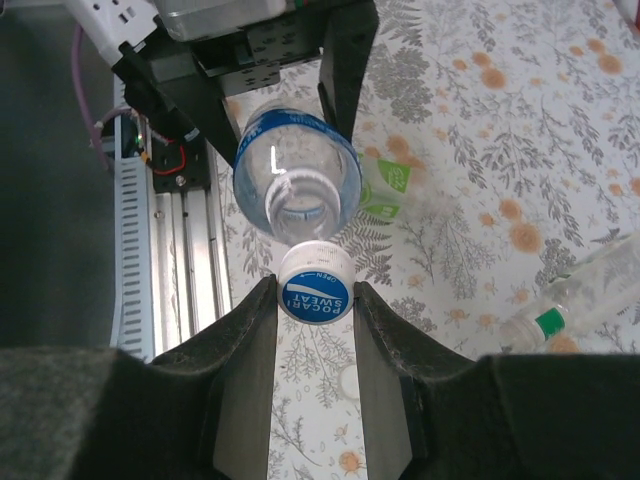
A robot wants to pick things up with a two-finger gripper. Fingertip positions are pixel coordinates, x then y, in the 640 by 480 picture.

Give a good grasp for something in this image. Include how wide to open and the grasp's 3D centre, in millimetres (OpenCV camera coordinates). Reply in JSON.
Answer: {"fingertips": [[517, 301], [549, 346]], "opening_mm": 59, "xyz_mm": [245, 98, 453]}

